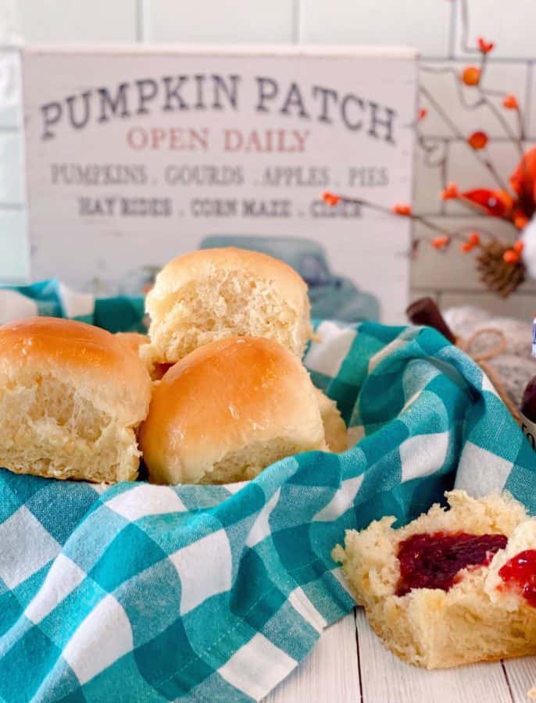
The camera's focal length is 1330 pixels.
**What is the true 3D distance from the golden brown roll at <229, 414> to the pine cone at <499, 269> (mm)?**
Close to 419 millimetres.

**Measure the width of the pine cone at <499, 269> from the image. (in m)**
It measures about 0.028 metres.

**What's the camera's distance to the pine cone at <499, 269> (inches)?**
Depth: 33.2 inches.

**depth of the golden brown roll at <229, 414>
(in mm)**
That's 462 millimetres.

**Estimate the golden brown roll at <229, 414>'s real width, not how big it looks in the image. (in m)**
Looks like 0.064 metres.

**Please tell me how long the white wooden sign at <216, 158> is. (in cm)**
It's 23.0 centimetres long.

